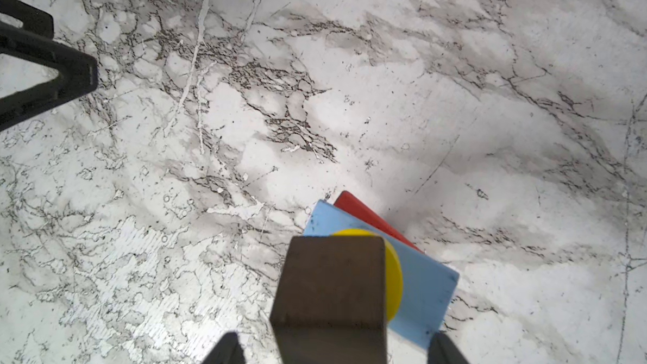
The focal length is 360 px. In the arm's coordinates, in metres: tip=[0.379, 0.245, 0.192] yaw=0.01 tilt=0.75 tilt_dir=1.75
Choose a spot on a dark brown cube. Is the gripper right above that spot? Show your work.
Dark brown cube: at (333, 302)
Spot straight below the gripper: (333, 355)
Offset right in the image ≈ 0.001 m
Offset up in the image ≈ 0.012 m
Image right, in the arm's axes = (cos(yaw), sin(yaw)) = (cos(0.01), sin(0.01)) = (1.000, 0.010)
Image up, in the arm's axes = (-sin(yaw), cos(yaw)) = (-0.010, 1.000)
Move = offset right × image right + offset up × image up = 0.001 × (1.000, 0.010) + 0.012 × (-0.010, 1.000) = (0.001, 0.012) m
New position = tip + move = (0.379, 0.245) + (0.001, 0.012) = (0.380, 0.257) m
Distance to move = √(0.001² + 0.012²) = 0.012 m
Lined up (within 0.02 m)? 0.012 < 0.02, so yes
